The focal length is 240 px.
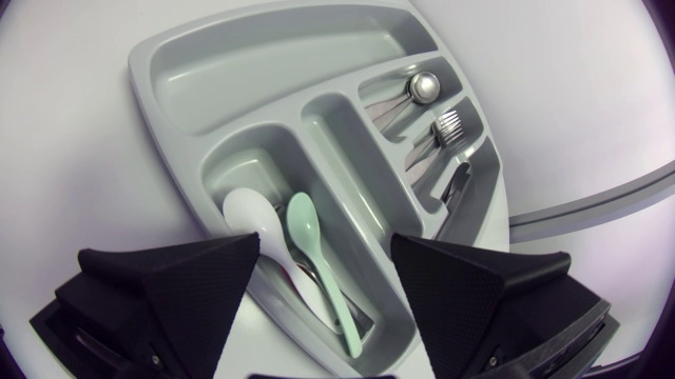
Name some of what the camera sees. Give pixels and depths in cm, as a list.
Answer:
- pale green spoon (317, 264): 14.7 cm
- white spoon (254, 215): 12.4 cm
- knife (461, 182): 30.2 cm
- metal spoon (424, 86): 28.6 cm

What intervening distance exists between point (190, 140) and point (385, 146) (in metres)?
0.124

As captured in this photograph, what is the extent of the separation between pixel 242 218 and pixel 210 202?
21 millimetres

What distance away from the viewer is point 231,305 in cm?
7.7

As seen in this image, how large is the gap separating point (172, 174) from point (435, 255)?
12.0cm

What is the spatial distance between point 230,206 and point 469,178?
1.089ft

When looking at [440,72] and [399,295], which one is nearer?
[399,295]

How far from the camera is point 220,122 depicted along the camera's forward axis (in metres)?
0.150

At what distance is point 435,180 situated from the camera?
23.6 centimetres

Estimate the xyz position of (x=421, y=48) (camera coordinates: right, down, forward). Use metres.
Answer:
(0.136, -0.188, 0.295)

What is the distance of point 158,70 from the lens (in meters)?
0.116

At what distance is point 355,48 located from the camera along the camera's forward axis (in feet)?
0.839

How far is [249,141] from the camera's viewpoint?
0.136 metres

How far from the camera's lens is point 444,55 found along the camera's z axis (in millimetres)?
280

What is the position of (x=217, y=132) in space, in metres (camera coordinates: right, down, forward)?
(-0.057, -0.023, 0.113)

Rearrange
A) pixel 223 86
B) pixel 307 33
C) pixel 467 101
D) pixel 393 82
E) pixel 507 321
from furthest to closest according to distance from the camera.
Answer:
pixel 467 101
pixel 393 82
pixel 307 33
pixel 223 86
pixel 507 321

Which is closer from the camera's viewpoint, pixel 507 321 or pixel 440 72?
pixel 507 321

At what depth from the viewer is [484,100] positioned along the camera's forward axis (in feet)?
1.750
